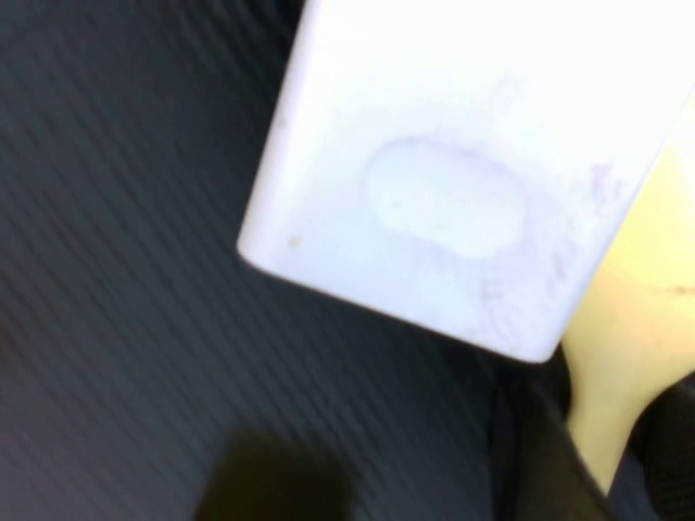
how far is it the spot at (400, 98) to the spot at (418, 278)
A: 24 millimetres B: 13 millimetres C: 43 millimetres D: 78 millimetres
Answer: A
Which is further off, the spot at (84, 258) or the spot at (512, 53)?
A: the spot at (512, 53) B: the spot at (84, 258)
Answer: B
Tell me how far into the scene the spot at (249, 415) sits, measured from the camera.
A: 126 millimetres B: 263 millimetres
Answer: A
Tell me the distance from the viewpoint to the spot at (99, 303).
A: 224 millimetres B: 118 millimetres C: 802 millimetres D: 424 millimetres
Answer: B
